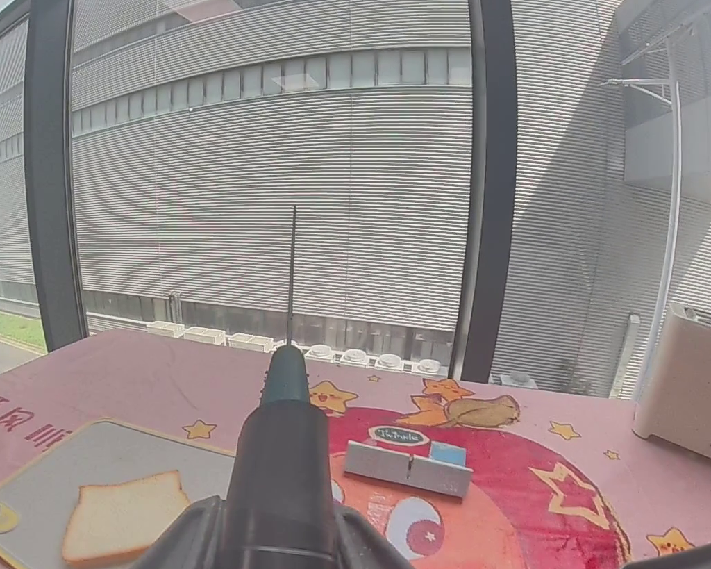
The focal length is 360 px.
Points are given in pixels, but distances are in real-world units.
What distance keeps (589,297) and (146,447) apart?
0.973 metres

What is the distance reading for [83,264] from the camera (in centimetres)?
118.7

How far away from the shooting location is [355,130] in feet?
2.953

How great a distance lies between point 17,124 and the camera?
42.79 inches

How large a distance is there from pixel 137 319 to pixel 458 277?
1101 millimetres

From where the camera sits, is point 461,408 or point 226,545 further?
point 461,408

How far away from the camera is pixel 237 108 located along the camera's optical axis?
37.06 inches

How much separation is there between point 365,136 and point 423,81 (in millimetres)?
197

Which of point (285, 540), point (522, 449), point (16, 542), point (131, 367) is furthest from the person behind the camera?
point (131, 367)

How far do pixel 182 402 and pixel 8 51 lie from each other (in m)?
1.889

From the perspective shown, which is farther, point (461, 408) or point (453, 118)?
point (453, 118)

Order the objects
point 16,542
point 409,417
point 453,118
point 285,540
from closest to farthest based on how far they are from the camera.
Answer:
point 285,540, point 16,542, point 409,417, point 453,118

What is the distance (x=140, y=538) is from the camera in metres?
0.186

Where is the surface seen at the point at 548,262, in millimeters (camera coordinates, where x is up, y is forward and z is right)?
(59, 852, 465)

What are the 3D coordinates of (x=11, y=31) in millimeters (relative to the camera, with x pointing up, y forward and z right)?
(1215, 984, -1438)

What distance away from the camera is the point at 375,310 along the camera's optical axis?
99.8cm

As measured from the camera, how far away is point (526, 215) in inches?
33.03

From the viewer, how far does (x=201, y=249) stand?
106.9 cm

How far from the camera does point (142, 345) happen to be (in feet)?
1.818

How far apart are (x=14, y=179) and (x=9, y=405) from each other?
1.502 meters

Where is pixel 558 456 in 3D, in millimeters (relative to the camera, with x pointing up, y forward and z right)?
(-182, 361, 233)

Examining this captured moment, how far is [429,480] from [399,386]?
0.208 metres
